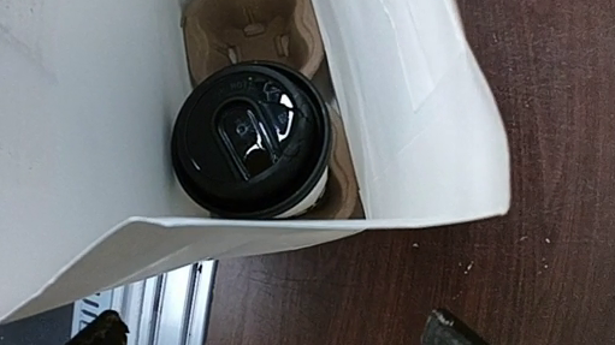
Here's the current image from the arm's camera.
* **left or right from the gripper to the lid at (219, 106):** Left
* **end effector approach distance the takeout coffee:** 0.121 meters
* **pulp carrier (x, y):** (250, 23)
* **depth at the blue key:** Not in view
